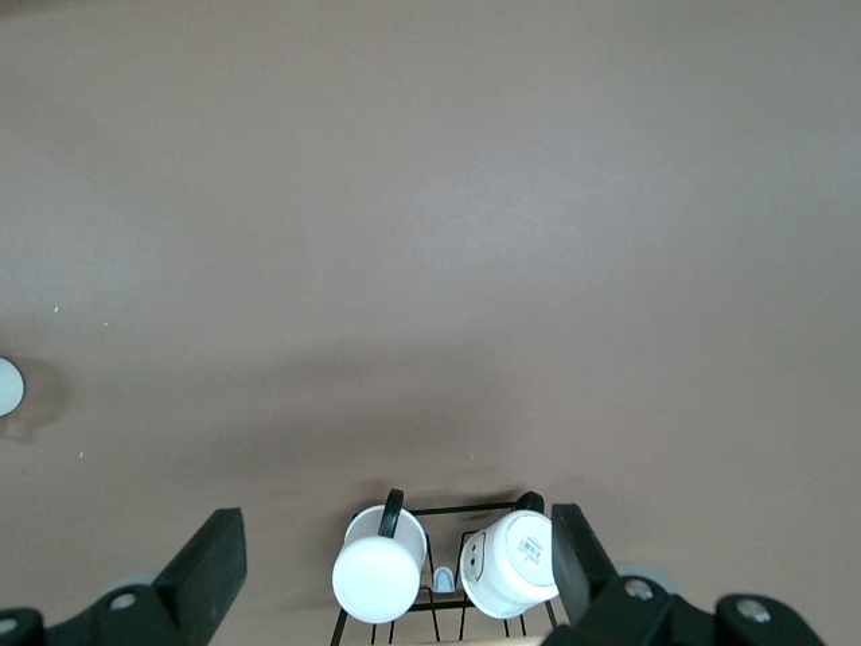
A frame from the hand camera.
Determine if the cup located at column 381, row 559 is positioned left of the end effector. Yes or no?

yes

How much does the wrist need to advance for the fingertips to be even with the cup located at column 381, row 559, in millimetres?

322

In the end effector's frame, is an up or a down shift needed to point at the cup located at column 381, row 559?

down

